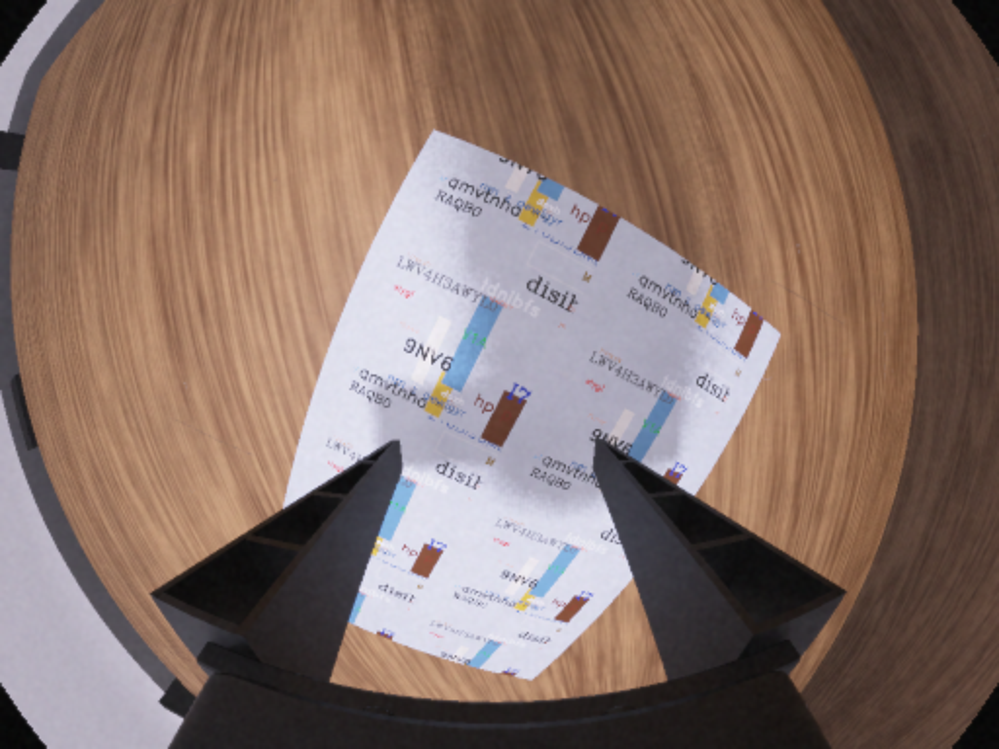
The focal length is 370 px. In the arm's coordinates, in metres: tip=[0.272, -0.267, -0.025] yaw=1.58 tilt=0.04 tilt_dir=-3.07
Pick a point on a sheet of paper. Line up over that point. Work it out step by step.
Sheet of paper: at (514, 402)
Where the gripper would land: (497, 435)
Offset right in the picture ≈ 0.008 m
Offset up in the picture ≈ 0.017 m
Picture right, in the arm's axes = (cos(yaw), sin(yaw)) = (cos(1.58), sin(1.58)) = (-0.009, 1.000)
Picture up, in the arm's axes = (-sin(yaw), cos(yaw)) = (-1.000, -0.009)
Move = offset right × picture right + offset up × picture up = 0.008 × (-0.009, 1.000) + 0.017 × (-1.000, -0.009) = (-0.017, 0.008) m
Target = tip + move = (0.272, -0.267) + (-0.017, 0.008) = (0.255, -0.259) m
Length of the move = √((-0.017)² + 0.008²) = 0.019 m
Lined up before moving (within 0.02 m)? 0.019 < 0.02, so yes
